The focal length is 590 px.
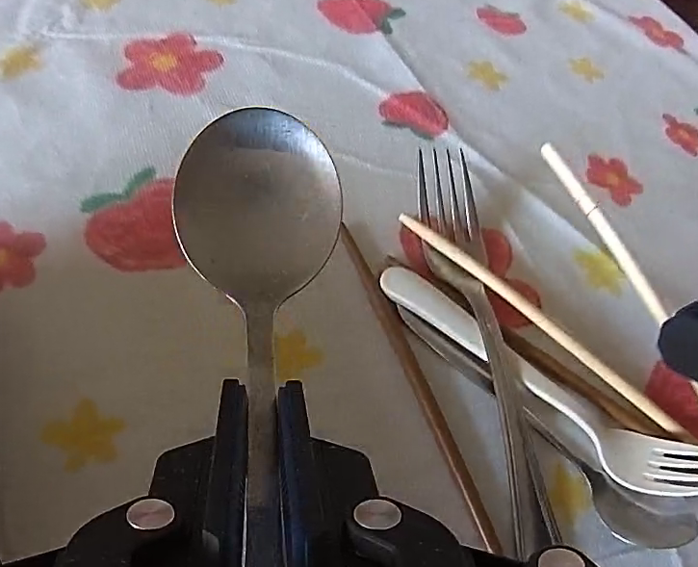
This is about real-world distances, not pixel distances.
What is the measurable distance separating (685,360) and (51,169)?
25.7 cm

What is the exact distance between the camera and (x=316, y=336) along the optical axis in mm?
213

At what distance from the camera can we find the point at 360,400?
0.20 metres

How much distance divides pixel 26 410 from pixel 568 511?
0.629 feet

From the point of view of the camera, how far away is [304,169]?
6.18 inches

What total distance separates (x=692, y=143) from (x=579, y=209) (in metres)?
0.14

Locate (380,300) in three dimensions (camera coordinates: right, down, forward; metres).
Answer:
(0.012, 0.007, 0.224)

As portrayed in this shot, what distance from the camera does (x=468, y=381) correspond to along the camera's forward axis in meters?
0.21

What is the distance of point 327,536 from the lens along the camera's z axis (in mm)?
81

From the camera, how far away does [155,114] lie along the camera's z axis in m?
0.26

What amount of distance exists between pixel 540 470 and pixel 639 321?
0.09 meters

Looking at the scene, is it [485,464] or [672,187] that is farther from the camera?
[672,187]

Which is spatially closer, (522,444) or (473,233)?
(522,444)

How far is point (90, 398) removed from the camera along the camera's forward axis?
184 mm

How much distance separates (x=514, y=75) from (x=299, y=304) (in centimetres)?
20.8

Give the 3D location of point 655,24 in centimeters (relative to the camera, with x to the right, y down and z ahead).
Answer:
(26.9, -21.2, 42.2)

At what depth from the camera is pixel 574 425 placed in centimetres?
21.0

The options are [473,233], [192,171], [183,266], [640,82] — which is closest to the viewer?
[192,171]

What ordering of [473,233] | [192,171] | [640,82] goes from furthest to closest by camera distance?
[640,82] → [473,233] → [192,171]

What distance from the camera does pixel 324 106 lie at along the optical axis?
0.28m

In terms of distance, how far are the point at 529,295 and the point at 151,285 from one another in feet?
0.50

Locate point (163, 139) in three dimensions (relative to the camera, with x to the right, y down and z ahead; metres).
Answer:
(-0.084, -0.066, 0.254)

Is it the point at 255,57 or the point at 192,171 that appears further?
the point at 255,57
